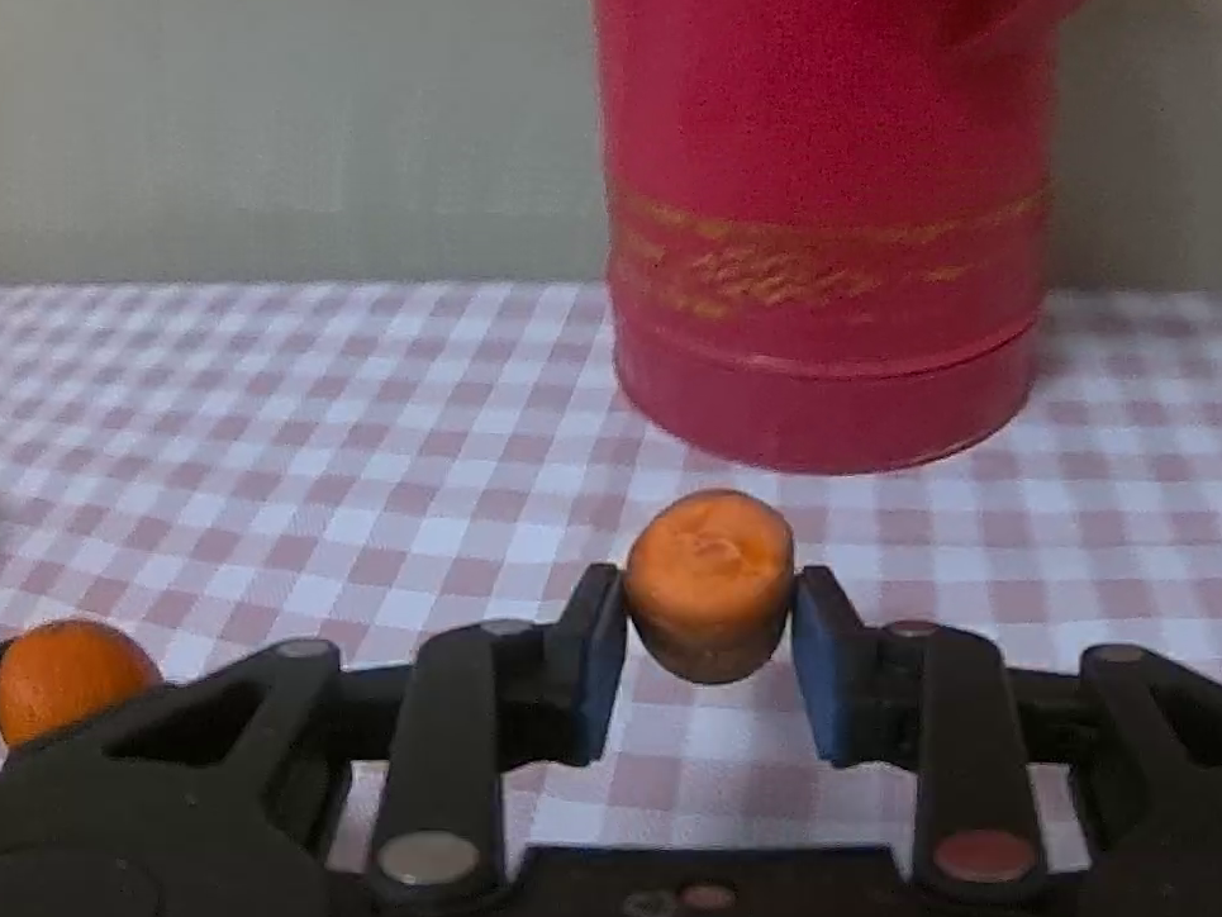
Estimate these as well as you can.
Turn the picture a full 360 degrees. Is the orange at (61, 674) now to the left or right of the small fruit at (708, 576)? left
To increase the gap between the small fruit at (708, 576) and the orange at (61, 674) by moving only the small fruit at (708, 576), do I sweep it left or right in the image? right
